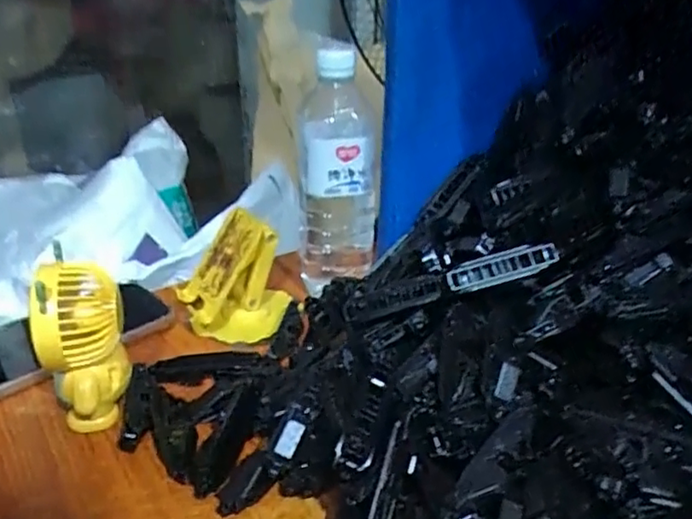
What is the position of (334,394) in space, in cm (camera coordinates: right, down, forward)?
(-0.7, 8.3, 37.4)

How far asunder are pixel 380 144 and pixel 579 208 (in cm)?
16.2

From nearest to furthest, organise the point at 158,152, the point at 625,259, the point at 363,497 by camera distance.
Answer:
1. the point at 363,497
2. the point at 625,259
3. the point at 158,152

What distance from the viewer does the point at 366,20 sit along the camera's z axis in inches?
29.02

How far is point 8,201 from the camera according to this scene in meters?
1.016

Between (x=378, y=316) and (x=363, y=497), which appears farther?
(x=378, y=316)

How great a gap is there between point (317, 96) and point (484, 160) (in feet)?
0.498

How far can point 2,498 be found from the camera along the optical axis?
0.354 metres

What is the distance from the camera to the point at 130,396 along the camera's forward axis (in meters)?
0.410

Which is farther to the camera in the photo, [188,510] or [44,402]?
[44,402]

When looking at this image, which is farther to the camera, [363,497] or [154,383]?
[154,383]

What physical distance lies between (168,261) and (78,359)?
389 mm

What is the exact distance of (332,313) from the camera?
44.7 cm

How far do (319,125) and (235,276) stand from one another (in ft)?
0.468

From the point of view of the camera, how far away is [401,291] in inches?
17.25

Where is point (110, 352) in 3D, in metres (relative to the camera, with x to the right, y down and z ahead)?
(-0.151, 0.060, 0.392)

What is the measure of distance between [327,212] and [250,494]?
246mm

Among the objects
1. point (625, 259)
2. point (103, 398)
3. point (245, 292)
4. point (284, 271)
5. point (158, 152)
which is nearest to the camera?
point (625, 259)

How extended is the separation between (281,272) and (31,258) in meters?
0.417

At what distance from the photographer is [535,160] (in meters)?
0.482

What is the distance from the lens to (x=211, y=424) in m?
0.396

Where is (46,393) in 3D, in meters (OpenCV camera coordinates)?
(-0.213, 0.095, 0.436)

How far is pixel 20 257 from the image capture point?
2.533 ft
